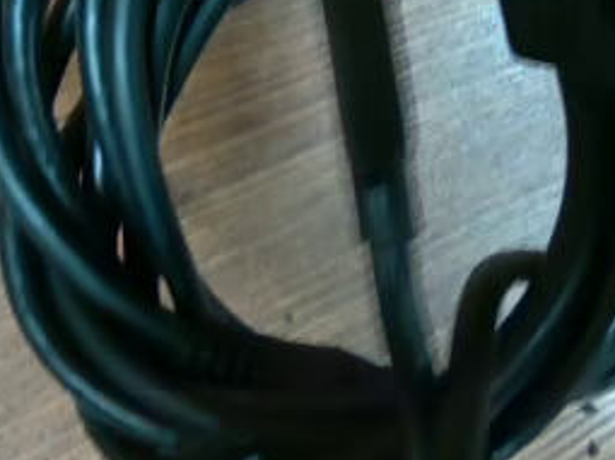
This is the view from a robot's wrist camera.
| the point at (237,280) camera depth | 205 mm |
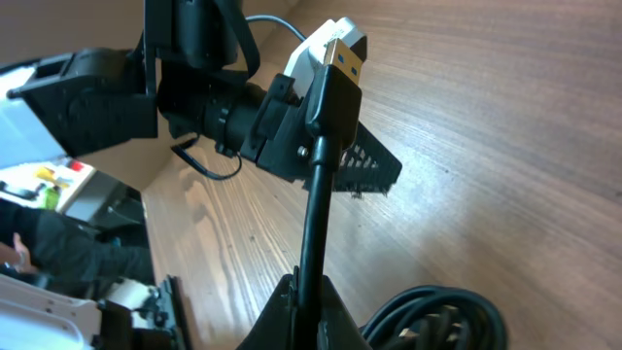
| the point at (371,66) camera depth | 547 mm |
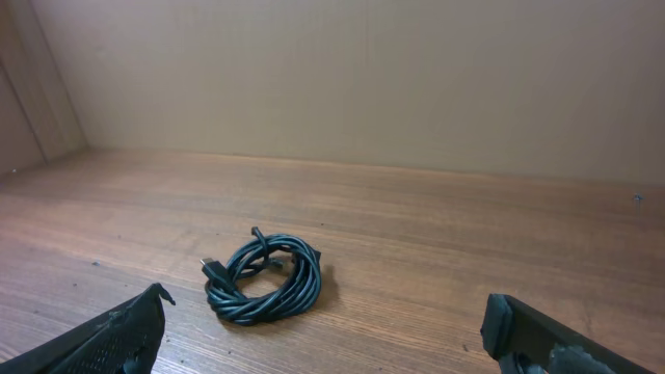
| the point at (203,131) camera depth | 775 mm |
